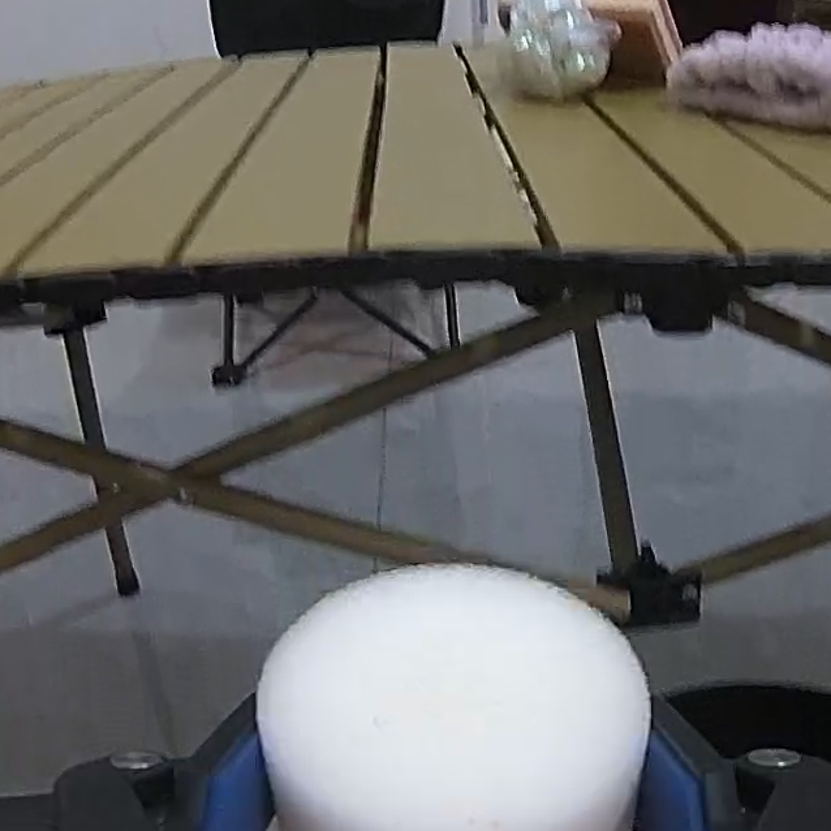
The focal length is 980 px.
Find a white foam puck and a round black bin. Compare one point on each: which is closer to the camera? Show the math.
White foam puck: pixel (452, 723), depth ≈ 11.6 cm
Round black bin: pixel (763, 717), depth ≈ 44.3 cm
Comparison: 11.6 < 44.3
Closer: white foam puck
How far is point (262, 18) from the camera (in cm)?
135.1
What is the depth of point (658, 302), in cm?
35.7
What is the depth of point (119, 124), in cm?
51.2
